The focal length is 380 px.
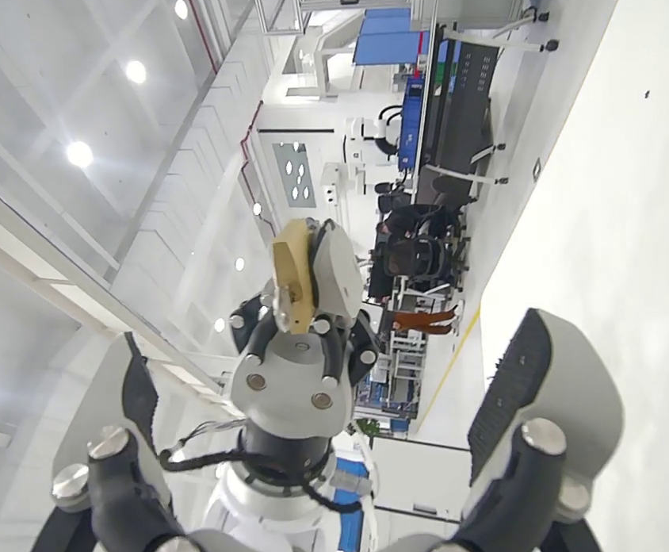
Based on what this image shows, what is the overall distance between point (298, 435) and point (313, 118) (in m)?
5.44

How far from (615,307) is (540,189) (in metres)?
0.19

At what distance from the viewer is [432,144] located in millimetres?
2979

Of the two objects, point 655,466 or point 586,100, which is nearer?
point 655,466

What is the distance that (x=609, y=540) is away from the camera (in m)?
0.24

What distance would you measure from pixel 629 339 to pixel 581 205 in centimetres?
12.9

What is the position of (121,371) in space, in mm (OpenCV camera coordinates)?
(-55, 24, 92)

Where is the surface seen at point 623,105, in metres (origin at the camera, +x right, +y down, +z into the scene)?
(0.200, -0.119, 0.283)

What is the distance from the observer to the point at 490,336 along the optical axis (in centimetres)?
55.0

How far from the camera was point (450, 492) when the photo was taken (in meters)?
1.67

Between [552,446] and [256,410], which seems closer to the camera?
[552,446]

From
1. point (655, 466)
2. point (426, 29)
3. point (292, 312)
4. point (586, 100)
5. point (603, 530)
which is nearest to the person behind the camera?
point (292, 312)

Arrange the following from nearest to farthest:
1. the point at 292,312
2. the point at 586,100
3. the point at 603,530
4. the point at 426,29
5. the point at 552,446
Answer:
the point at 552,446 → the point at 292,312 → the point at 603,530 → the point at 586,100 → the point at 426,29

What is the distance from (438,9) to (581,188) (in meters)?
2.84

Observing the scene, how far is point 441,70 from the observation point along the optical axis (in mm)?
2626

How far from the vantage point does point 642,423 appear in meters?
0.23

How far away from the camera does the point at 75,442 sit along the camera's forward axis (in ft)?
0.25

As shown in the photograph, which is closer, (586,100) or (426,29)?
(586,100)

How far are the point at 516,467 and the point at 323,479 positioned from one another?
0.660 ft

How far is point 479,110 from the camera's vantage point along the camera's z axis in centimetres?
272.9

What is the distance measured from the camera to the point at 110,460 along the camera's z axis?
7.0cm

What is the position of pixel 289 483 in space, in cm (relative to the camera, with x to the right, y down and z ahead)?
(-2.8, 13.1, 23.1)

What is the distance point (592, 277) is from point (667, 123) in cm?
11.5
